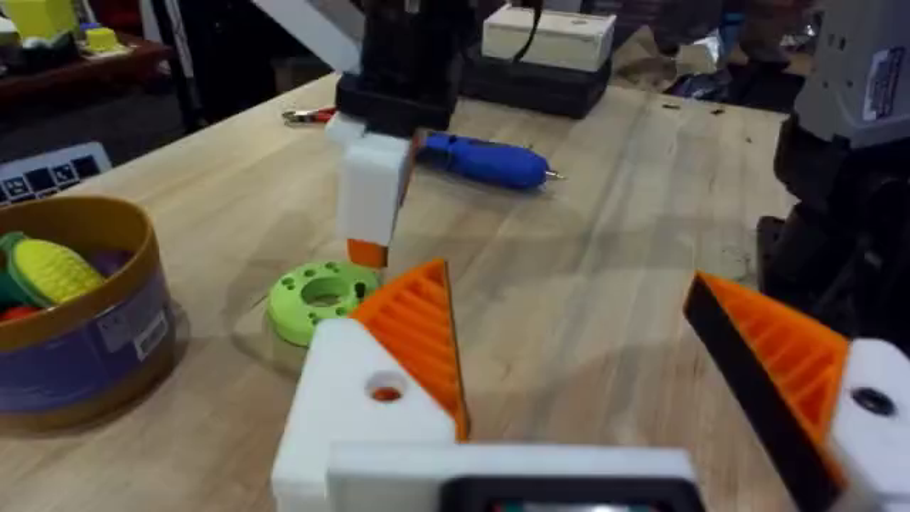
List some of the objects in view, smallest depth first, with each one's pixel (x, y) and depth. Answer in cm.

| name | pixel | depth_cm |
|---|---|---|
| brown round container | [80, 360] | 29.8 |
| green plastic ring | [312, 293] | 42.5 |
| blue electric screwdriver | [509, 167] | 57.6 |
| red pliers | [320, 115] | 74.8 |
| black case | [543, 88] | 77.8 |
| white cardboard box | [562, 40] | 77.8 |
| yellow block | [98, 40] | 139.1 |

